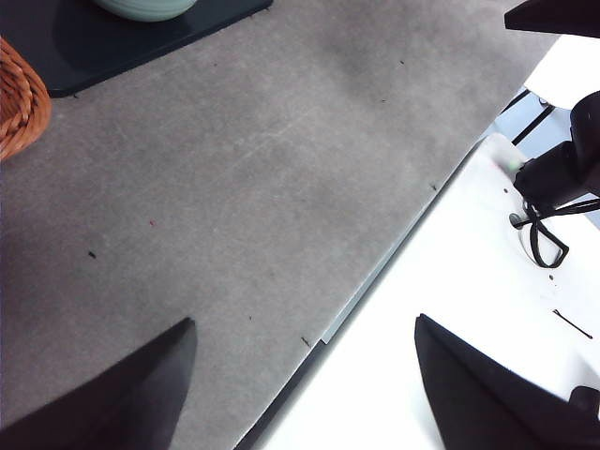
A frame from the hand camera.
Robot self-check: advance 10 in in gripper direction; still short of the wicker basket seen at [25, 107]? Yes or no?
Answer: no
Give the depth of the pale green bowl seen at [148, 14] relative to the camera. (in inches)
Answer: 12.9
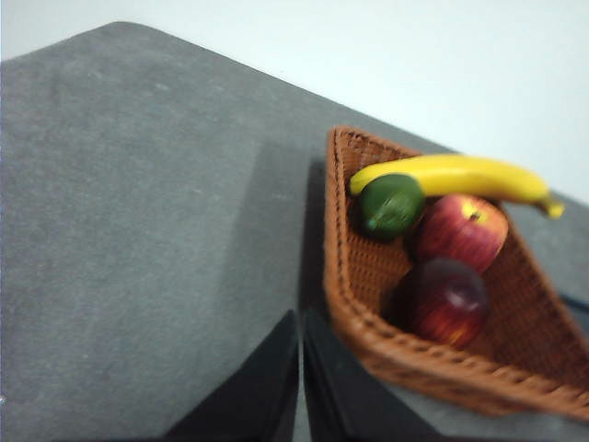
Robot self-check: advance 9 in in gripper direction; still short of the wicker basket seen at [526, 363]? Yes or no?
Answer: no
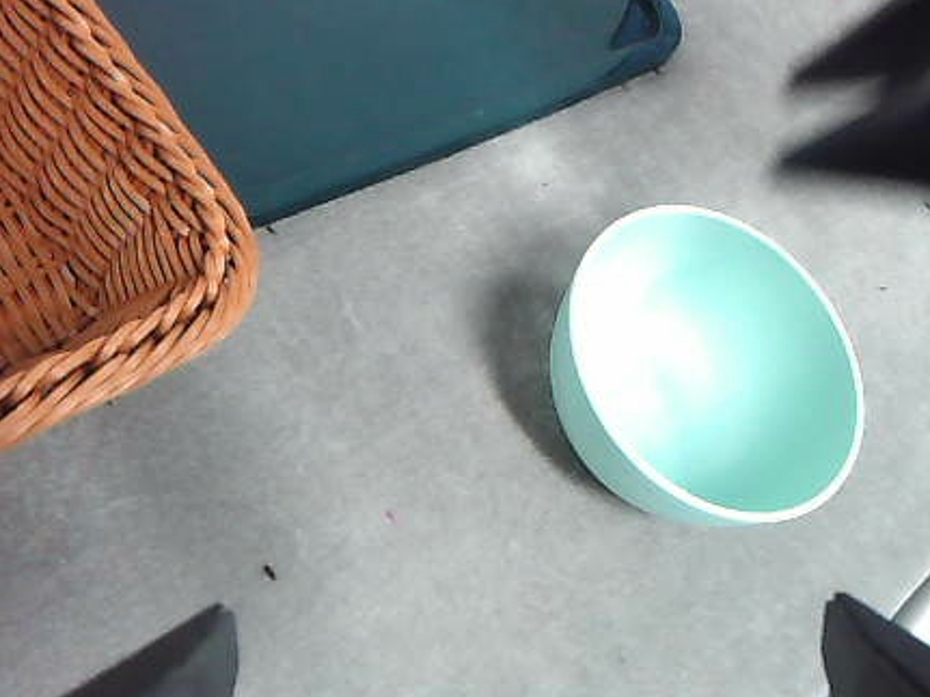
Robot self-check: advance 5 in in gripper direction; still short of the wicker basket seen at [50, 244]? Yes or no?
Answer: yes
